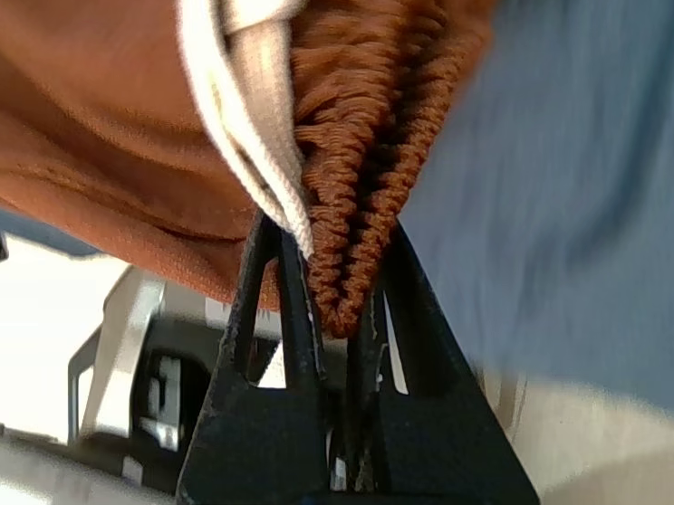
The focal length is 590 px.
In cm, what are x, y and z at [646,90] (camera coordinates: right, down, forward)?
(9.8, -5.2, 19.5)

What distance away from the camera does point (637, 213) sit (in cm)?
20.5

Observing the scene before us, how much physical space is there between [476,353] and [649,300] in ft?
0.211

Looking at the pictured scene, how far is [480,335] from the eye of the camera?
0.786 feet

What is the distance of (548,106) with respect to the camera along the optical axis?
20.9 cm

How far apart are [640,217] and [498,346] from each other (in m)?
0.069

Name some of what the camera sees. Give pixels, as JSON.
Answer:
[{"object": "gathered waistband", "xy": [365, 147]}, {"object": "white drawstring", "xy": [252, 112]}]

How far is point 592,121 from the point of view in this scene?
0.669 feet

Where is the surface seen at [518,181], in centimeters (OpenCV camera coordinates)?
(6.5, -2.6, 21.8)

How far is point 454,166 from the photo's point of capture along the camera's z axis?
0.226 metres

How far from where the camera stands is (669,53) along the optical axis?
0.191m

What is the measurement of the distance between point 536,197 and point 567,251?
0.072 feet

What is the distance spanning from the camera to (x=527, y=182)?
217mm

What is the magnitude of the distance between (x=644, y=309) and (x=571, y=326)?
24mm

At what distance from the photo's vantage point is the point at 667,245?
0.204 metres
